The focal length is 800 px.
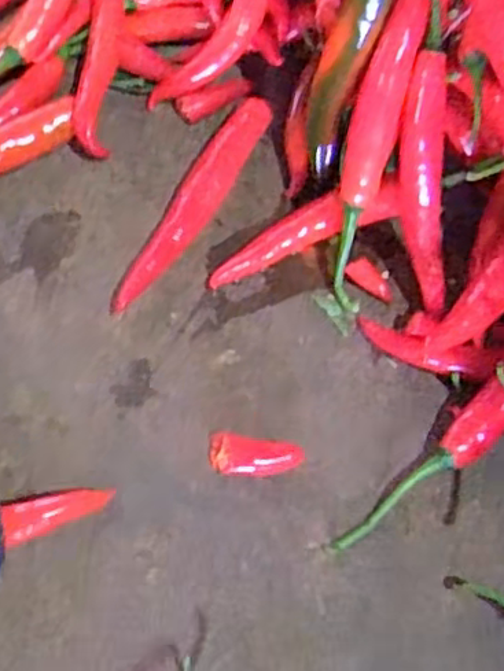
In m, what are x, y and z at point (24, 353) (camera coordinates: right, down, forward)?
(-0.111, 0.008, 0.393)

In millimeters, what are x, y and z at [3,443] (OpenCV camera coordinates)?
(-115, 50, 376)

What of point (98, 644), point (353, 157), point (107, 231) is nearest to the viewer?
point (98, 644)

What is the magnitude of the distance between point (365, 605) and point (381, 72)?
0.774 feet

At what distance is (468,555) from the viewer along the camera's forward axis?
35.6 centimetres

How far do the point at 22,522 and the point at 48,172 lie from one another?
192 mm

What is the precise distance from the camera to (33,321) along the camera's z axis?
15.79 inches

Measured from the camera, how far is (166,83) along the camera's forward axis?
1.488ft

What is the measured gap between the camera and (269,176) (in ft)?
1.453

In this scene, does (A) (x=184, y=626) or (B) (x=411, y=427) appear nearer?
(A) (x=184, y=626)

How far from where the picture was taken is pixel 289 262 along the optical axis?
0.417 meters

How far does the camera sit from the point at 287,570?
1.161ft

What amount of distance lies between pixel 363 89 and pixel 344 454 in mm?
168

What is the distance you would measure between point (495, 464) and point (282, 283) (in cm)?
13.5

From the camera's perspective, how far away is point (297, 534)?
1.179ft

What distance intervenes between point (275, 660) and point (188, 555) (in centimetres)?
5.6

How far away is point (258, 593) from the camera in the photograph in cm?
35.0

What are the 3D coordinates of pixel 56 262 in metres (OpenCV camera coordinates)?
(-0.101, -0.038, 0.414)

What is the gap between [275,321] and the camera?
40.2 centimetres

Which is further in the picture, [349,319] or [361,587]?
[349,319]

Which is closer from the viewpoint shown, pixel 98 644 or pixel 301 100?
pixel 98 644

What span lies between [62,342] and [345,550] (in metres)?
0.167

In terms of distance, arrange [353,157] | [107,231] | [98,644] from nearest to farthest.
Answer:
1. [98,644]
2. [353,157]
3. [107,231]
